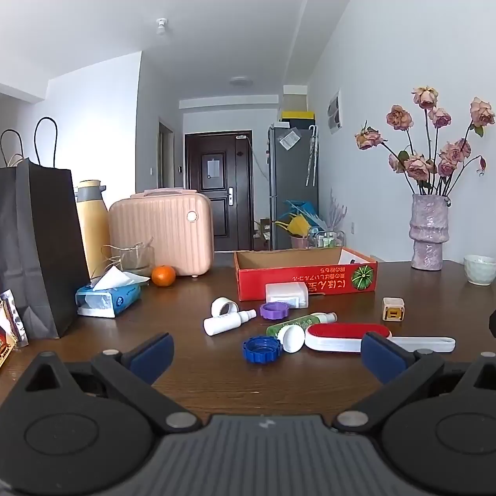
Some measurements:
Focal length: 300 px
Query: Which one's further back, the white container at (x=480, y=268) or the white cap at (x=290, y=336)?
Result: The white container.
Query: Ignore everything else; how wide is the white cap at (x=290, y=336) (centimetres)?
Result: 3.9 cm.
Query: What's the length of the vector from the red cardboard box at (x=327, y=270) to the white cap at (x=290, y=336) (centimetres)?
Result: 25.6 cm.
